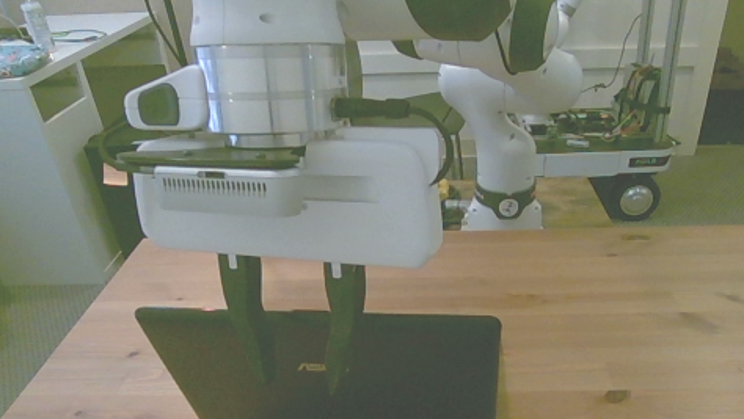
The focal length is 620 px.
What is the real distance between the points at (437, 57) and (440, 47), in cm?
1.9
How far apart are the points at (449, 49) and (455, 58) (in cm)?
1.7
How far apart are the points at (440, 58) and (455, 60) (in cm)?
2.1
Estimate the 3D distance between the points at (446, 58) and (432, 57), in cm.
1.9
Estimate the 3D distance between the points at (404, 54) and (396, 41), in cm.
2.2
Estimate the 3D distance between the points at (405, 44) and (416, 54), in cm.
2.0
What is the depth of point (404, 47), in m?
0.772
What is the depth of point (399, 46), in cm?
77.3
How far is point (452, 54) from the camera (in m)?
0.755
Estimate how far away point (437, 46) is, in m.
0.752
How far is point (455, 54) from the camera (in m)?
0.754
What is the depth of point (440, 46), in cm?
75.0
